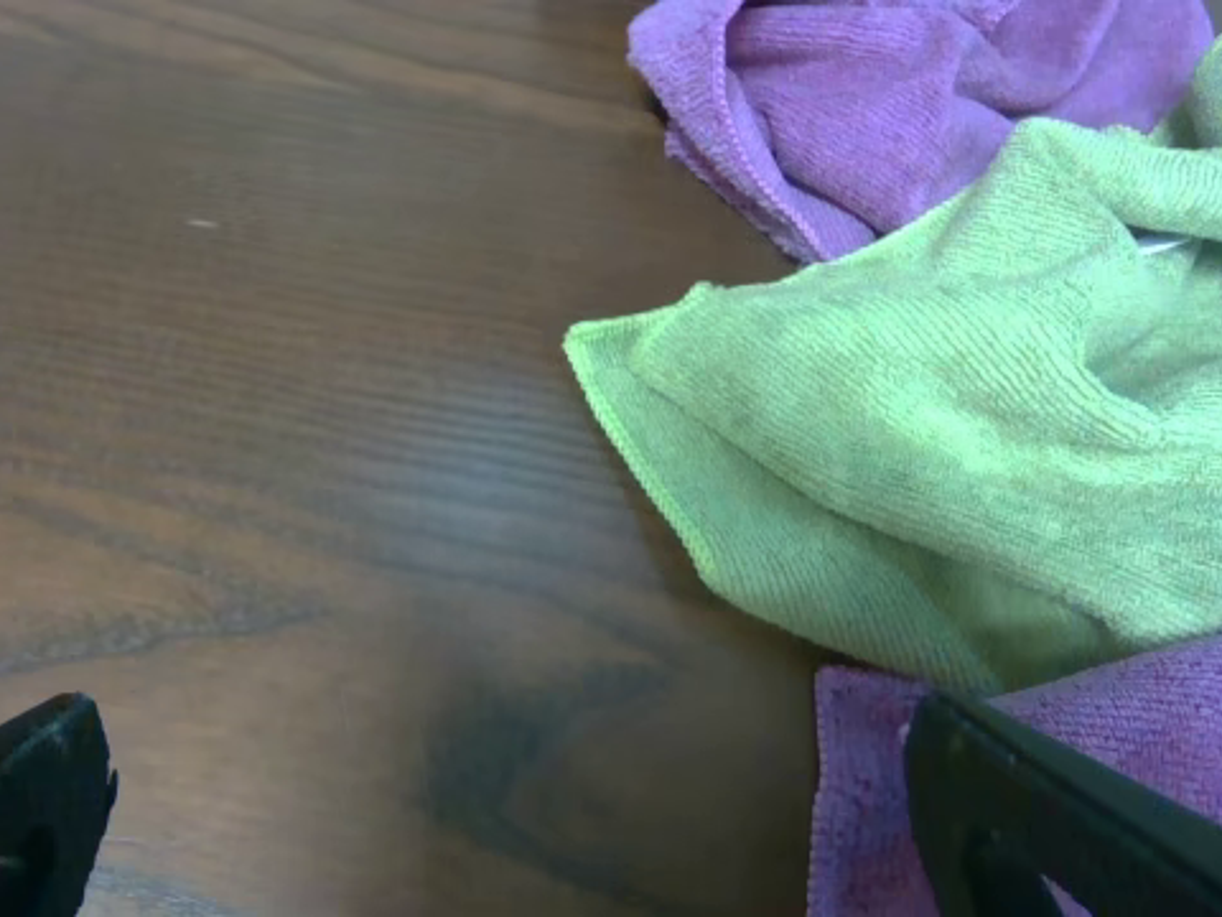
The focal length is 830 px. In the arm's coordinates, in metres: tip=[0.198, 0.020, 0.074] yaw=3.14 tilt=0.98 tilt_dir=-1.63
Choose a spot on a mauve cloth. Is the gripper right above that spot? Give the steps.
Mauve cloth: at (1190, 714)
Going straight down, the gripper lands at: (460, 845)
Error right in the picture ≈ 0.132 m
Error up in the picture ≈ 0.019 m
Picture right, in the arm's axes = (cos(yaw), sin(yaw)) = (cos(3.14), sin(3.14)) = (-1.000, 0.002)
Picture up, in the arm's axes = (-sin(yaw), cos(yaw)) = (-0.002, -1.000)
Move = error right × picture right + error up × picture up = 0.132 × (-1.000, 0.002) + 0.019 × (-0.002, -1.000) = (-0.132, -0.019) m
New position = tip + move = (0.198, 0.020) + (-0.132, -0.019) = (0.066, 0.001) m
Distance to move = √((-0.132)² + (-0.019)²) = 0.133 m
Lined up (within 0.02 m)? 0.133 ≥ 0.02, so no
